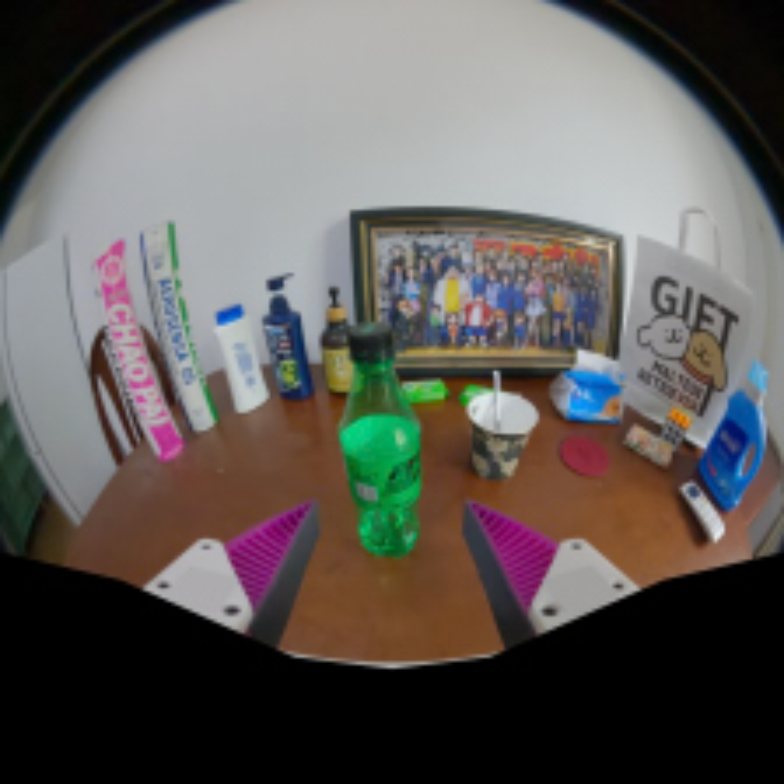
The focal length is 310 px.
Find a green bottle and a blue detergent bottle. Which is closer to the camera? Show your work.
Green bottle: pixel (379, 432), depth ≈ 21.6 cm
Blue detergent bottle: pixel (281, 323), depth ≈ 51.7 cm
Depths: 21.6 < 51.7
Answer: green bottle
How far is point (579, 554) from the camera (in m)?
0.084
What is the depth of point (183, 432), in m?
0.509
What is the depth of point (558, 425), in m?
0.484
